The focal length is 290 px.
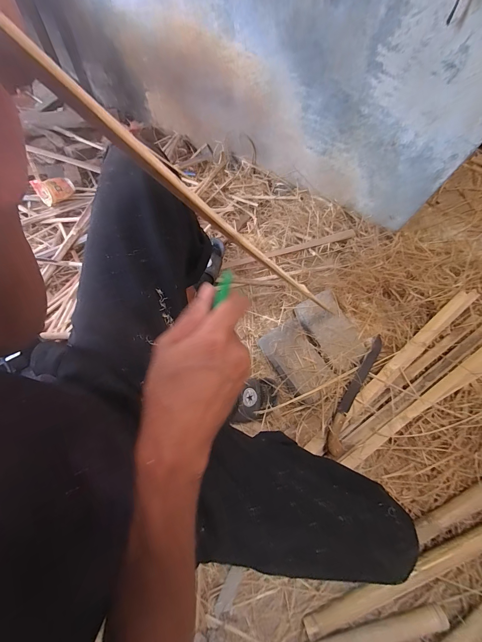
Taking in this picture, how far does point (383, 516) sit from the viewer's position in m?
0.430

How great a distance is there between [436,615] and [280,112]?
122.5 cm

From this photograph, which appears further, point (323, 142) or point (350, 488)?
point (323, 142)

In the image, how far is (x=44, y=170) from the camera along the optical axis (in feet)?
3.088

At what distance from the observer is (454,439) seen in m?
0.726

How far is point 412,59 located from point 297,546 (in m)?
0.843

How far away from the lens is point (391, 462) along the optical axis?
74.7cm

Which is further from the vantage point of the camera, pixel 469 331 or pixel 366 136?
pixel 469 331

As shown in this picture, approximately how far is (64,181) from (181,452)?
3.302 ft

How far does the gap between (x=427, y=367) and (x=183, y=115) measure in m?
1.054

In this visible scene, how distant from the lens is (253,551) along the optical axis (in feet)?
1.319

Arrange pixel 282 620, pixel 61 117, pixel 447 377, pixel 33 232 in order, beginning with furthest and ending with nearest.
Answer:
pixel 61 117 > pixel 33 232 > pixel 447 377 > pixel 282 620

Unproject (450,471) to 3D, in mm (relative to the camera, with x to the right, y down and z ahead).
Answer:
(518, 372, 711)

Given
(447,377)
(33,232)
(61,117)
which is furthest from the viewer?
(61,117)

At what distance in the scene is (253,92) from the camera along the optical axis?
0.734 metres

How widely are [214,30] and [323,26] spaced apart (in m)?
0.261

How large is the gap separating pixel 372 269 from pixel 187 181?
648 mm

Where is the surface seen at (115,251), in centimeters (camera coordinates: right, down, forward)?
(-16.8, -9.4, 38.5)

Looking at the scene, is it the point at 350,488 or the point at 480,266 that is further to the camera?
the point at 480,266

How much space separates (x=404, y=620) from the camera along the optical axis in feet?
2.006

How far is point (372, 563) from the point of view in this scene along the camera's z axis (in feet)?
1.315

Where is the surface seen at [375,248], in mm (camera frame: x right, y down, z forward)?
(399, -217, 854)

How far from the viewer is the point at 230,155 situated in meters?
0.965
